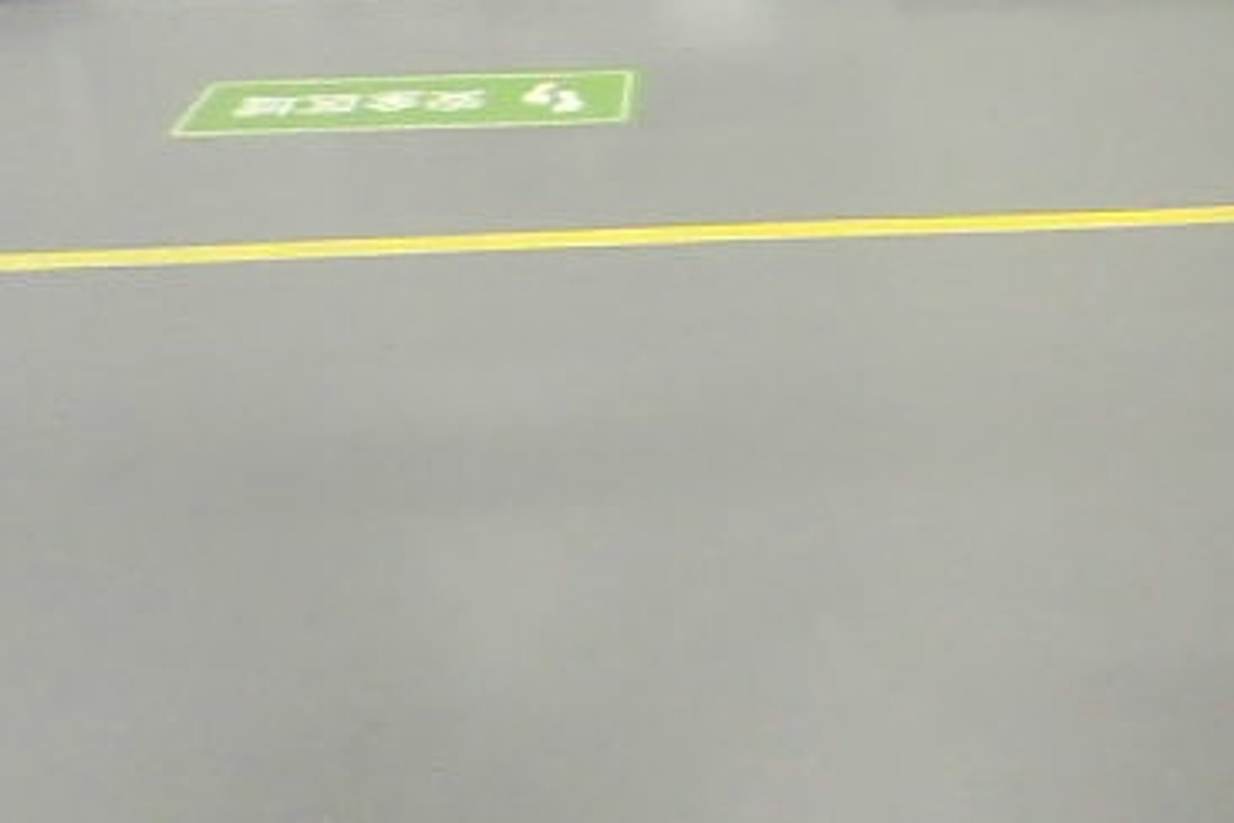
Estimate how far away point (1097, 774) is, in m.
1.376
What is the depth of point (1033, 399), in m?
1.941
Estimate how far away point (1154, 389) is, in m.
1.918
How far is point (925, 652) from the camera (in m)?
1.533
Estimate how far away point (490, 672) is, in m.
1.507
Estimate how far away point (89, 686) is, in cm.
150.0
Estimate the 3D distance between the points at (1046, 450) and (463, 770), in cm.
74.8
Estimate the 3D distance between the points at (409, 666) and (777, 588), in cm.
35.4
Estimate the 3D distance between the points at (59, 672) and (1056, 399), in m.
1.072
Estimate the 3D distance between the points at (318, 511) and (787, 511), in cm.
49.3
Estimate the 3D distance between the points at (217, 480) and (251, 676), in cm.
38.3
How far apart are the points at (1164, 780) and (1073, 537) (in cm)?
33.8
